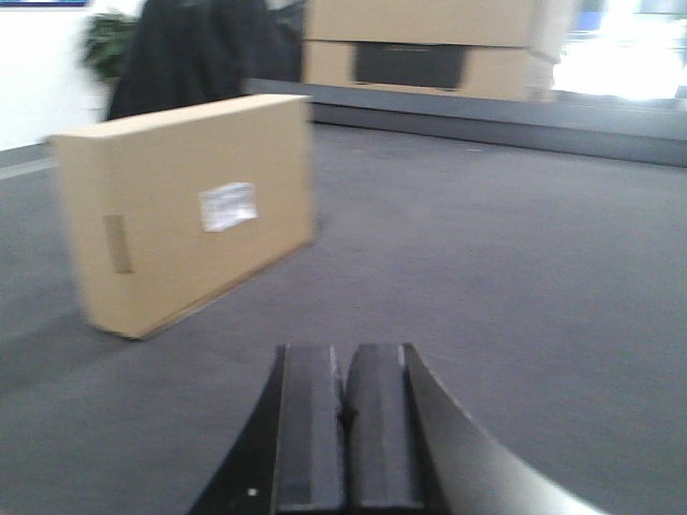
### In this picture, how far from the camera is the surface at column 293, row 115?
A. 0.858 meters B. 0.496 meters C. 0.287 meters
B

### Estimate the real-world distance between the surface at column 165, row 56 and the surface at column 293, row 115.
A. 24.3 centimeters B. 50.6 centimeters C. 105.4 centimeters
C

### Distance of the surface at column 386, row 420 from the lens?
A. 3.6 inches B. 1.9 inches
A

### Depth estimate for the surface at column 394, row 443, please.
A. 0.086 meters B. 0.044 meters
A

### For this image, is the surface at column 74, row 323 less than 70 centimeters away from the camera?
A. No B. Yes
B

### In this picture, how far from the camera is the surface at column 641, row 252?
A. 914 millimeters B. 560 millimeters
B

